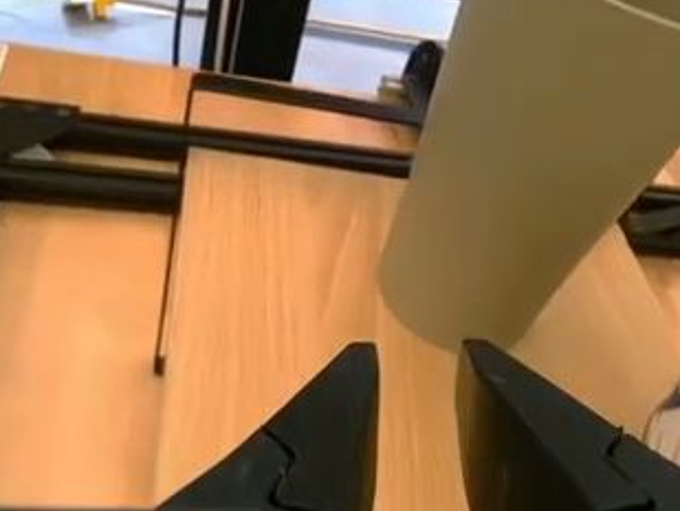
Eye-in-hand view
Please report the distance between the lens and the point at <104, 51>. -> 2066 mm
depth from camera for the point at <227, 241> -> 252 mm
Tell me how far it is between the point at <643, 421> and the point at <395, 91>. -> 441 mm
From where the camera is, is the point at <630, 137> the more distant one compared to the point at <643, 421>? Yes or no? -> No
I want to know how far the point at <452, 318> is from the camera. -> 238 mm
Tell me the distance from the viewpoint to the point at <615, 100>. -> 169 mm
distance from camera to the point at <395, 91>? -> 631 mm
